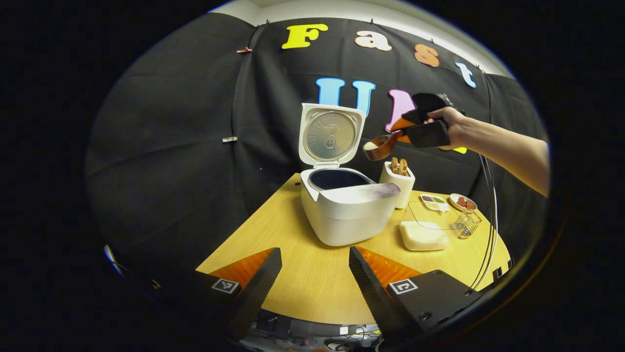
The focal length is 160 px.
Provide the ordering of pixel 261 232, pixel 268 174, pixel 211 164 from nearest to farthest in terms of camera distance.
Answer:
pixel 261 232 < pixel 211 164 < pixel 268 174

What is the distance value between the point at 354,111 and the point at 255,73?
719 mm

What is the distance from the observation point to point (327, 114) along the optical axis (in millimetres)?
469

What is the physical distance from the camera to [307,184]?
18.26 inches

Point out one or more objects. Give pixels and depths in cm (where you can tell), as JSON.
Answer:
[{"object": "white toaster", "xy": [400, 179], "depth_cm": 53.5}, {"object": "white rice cooker", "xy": [349, 214], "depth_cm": 32.7}, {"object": "wooden spoon", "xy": [378, 146]}, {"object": "cable", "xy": [490, 214]}, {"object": "metal wire holder", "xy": [466, 226]}, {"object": "clear rice tray", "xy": [424, 235]}]

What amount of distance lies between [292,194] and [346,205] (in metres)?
0.394

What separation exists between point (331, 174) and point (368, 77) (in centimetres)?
65.6

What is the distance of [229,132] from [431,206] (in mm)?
1179

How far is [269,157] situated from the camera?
899mm

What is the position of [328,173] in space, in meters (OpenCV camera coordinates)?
(0.052, -0.022, 0.565)

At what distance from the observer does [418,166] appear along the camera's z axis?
0.773 meters

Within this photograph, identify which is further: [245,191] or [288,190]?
[245,191]

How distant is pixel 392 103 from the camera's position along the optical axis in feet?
2.231

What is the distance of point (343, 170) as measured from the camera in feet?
1.866

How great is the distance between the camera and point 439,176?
75.4 cm

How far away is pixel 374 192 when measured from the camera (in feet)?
1.138

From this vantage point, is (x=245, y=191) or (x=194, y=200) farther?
(x=245, y=191)

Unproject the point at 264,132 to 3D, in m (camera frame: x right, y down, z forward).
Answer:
(-0.288, -0.309, 0.847)
